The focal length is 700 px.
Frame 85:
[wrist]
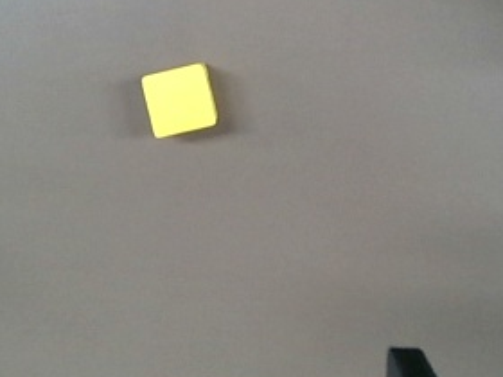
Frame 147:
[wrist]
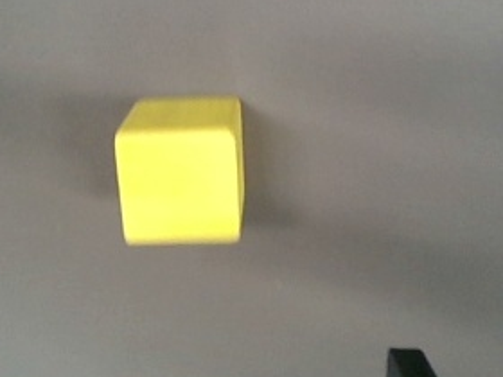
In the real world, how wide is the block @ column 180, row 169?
0.051 m.
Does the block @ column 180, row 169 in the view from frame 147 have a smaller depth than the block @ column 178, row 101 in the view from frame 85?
Yep.
